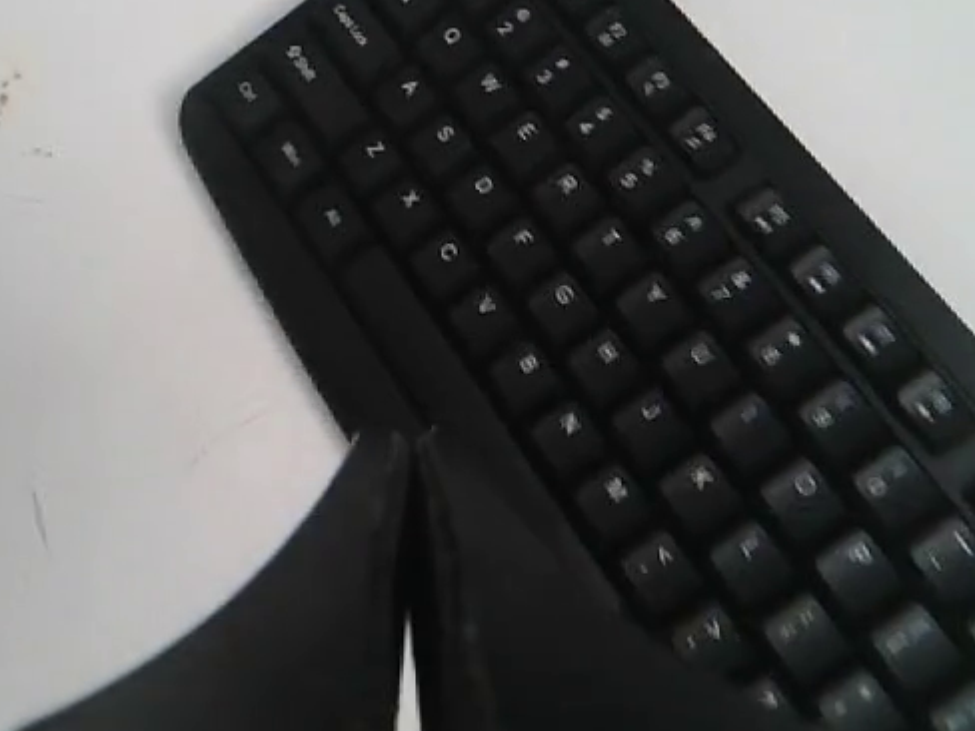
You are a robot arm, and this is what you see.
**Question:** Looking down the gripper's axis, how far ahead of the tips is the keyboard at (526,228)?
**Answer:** roughly 15.3 centimetres

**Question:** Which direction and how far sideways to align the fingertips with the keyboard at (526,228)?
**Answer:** right 3.5 centimetres

